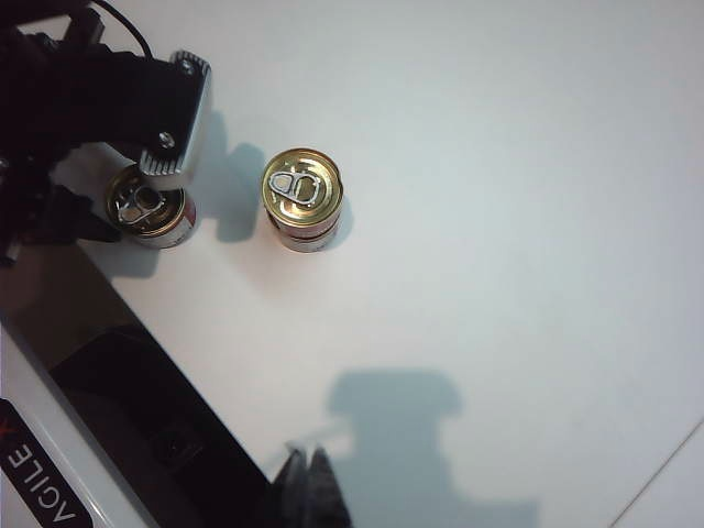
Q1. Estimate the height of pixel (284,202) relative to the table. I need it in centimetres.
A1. Roughly 9.5cm

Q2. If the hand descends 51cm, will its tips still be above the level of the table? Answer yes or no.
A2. No

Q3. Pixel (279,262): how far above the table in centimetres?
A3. Roughly 0.0cm

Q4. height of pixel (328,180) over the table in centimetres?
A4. Roughly 10.7cm

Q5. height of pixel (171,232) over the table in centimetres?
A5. Roughly 2.4cm

